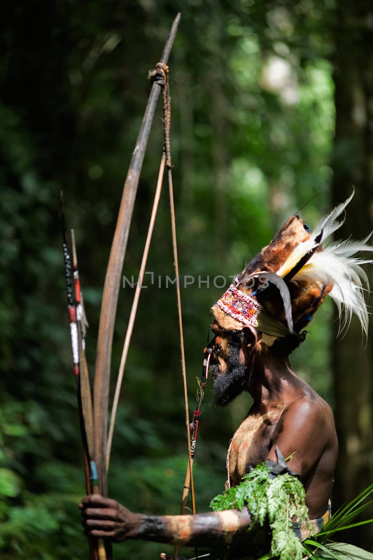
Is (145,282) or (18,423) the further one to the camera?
(145,282)

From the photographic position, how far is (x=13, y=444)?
8734mm

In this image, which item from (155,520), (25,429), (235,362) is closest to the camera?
(155,520)

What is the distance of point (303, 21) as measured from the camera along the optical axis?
11.9 meters

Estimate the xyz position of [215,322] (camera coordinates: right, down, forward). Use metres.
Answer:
(0.13, 0.19, 4.73)

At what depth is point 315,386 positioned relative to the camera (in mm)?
26094

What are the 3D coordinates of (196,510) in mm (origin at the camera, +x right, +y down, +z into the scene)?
(99, 2252, 10398)

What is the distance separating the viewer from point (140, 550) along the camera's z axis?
962cm

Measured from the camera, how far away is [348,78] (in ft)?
42.2

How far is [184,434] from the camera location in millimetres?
16812

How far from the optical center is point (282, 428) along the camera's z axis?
3.96m

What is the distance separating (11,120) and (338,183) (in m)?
4.32

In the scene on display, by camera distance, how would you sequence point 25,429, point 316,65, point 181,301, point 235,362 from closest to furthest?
point 235,362
point 25,429
point 316,65
point 181,301

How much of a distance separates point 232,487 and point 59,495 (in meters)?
4.32

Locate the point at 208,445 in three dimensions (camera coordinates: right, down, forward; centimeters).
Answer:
(35, 267, 1716)

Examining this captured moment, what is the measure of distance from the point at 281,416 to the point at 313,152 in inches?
656

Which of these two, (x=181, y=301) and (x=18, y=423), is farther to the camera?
(x=181, y=301)

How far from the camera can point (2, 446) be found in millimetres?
8109

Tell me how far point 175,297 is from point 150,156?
2.53 meters

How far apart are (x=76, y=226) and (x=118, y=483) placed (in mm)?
3789

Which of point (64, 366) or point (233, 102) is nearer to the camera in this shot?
point (64, 366)

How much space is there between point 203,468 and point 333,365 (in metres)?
1.94

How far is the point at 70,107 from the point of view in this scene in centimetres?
1201
